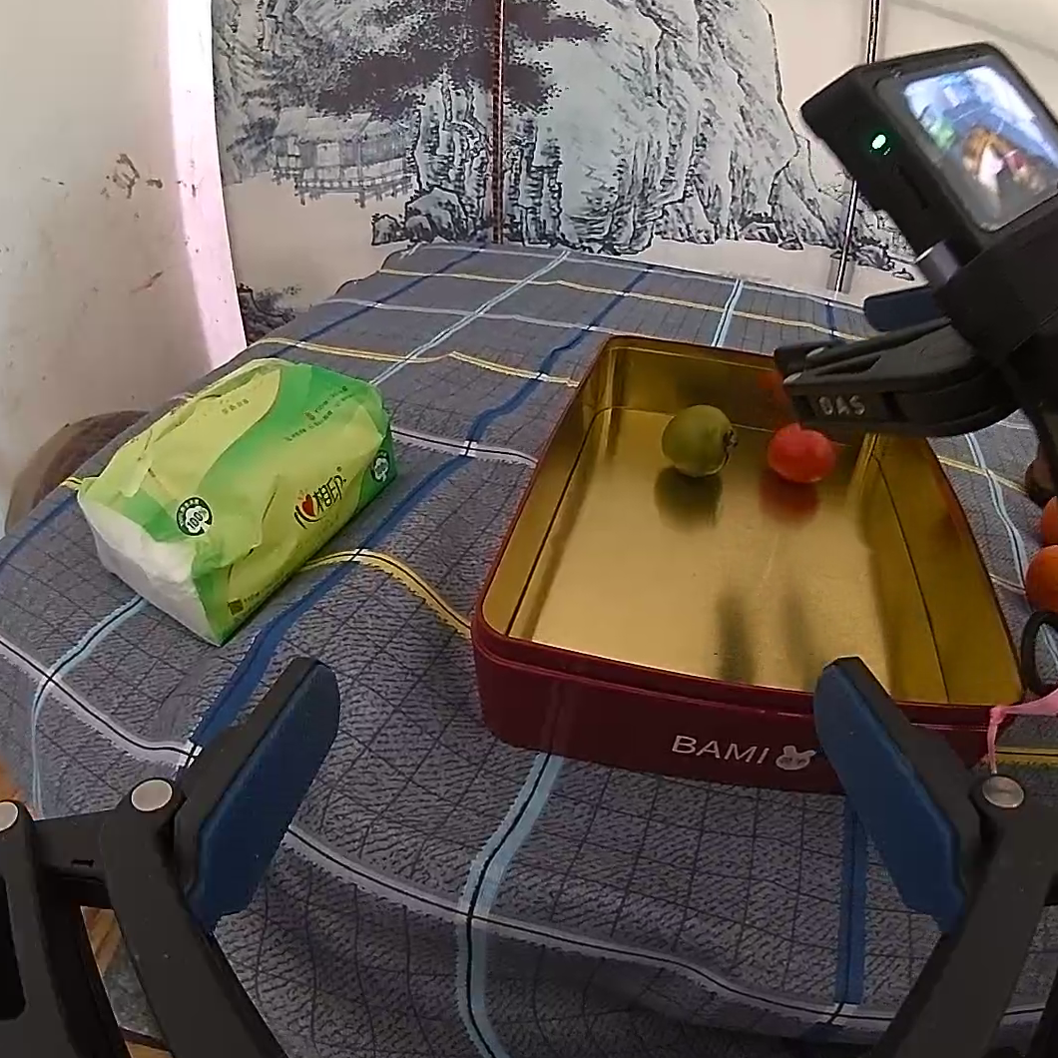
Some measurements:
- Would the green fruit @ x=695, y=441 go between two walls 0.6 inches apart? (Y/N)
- N
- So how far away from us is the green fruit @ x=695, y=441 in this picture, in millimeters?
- around 301 millimeters
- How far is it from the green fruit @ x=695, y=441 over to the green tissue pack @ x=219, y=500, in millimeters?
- around 219 millimeters
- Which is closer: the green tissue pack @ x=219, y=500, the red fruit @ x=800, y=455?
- the green tissue pack
